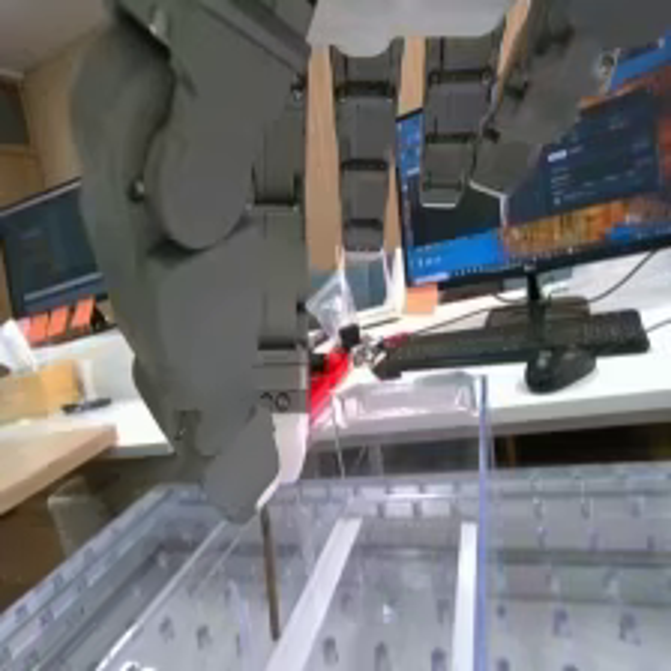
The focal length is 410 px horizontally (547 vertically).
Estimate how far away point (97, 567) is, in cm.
28.3
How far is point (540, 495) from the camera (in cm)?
24.3
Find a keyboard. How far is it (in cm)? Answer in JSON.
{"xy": [609, 334], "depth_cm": 63.4}
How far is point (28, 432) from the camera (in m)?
0.998
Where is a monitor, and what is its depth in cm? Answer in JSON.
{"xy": [49, 262], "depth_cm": 147.9}
